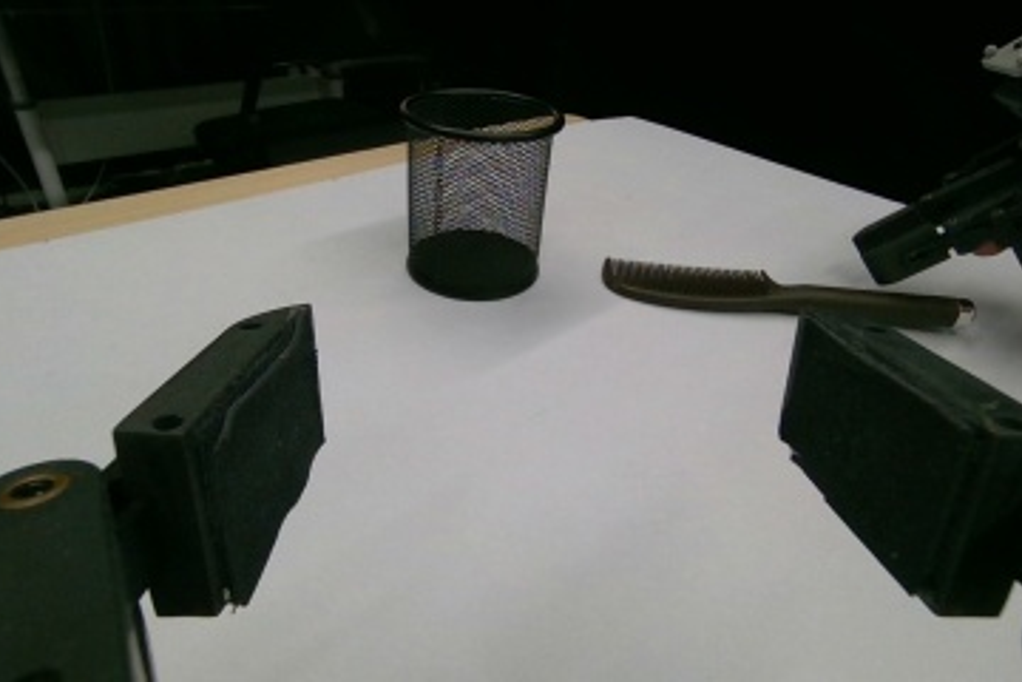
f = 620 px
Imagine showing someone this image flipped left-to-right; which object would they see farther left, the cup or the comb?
the comb

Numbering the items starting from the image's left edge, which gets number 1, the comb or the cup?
the cup

